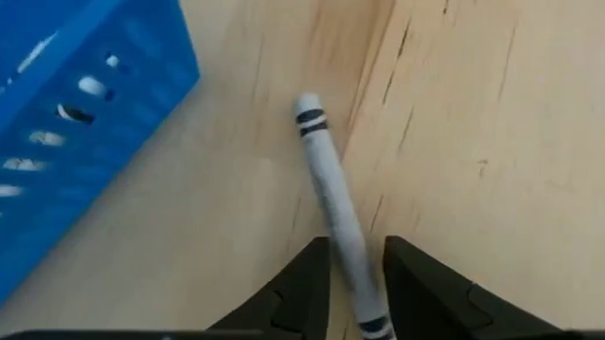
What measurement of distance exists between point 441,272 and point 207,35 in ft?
0.320

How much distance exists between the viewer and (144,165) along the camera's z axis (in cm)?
11.8

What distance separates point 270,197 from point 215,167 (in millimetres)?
19

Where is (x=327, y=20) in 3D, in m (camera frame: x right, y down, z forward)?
(0.008, -0.046, 0.120)

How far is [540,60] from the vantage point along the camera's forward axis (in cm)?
11.3

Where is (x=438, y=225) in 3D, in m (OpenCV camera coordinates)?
(0.039, 0.016, 0.108)

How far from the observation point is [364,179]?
4.40 inches

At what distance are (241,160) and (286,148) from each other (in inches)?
0.54

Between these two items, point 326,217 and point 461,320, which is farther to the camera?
point 326,217

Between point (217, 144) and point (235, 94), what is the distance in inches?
0.64

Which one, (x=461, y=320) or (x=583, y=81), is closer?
(x=461, y=320)

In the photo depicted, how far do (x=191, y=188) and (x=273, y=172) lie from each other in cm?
2.5

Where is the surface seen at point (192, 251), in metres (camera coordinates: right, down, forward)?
(-0.032, 0.024, 0.113)

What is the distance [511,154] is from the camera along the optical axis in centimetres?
10.9

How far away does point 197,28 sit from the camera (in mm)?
123

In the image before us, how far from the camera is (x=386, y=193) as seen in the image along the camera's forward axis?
0.111 m

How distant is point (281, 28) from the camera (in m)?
0.121

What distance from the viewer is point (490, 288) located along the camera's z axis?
104 millimetres

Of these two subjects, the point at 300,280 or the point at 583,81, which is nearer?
the point at 300,280

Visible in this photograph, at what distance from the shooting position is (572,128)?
10.9 centimetres

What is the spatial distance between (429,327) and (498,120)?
2.73 inches
